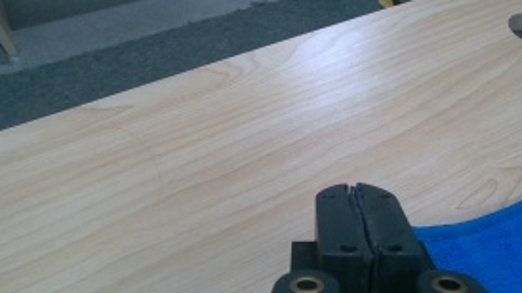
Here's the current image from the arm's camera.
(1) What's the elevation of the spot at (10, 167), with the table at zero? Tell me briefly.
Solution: Its height is 0.0cm.
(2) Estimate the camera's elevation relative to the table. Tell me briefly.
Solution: The camera is at 20.0cm.
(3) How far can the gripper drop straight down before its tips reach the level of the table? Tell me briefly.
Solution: The tips are 10.4cm up.
